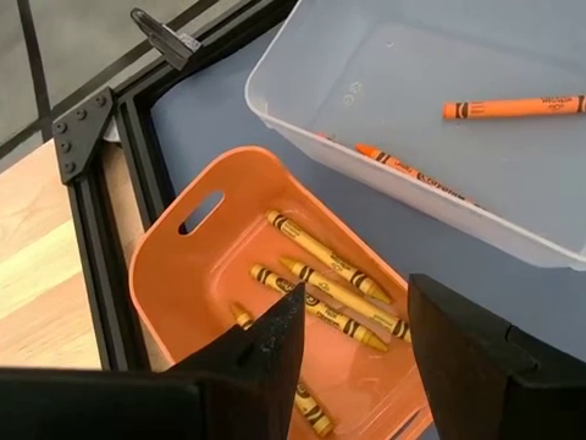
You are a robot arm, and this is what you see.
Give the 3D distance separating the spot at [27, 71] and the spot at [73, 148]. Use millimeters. 2124 millimeters.
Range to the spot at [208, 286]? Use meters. 0.251 meters.
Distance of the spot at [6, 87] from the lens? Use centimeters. 201.8 centimeters.
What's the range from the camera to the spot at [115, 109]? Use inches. 12.3 inches.
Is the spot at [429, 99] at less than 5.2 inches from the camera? No.
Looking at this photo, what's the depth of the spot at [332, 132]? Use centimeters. 25.9 centimeters.
